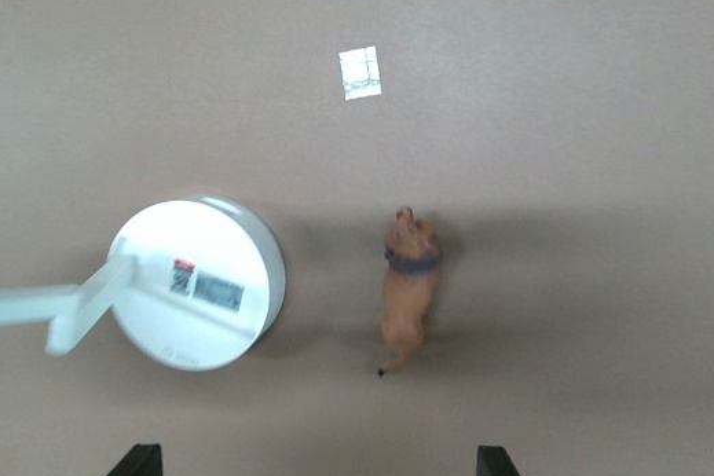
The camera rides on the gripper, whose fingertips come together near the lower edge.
How far past the fingertips, in the pointing direction, is the lion statue (millimetres)?
Answer: 155 mm
Is the gripper's aim off the lion statue by no more than 30 mm? (yes/no)
Answer: No
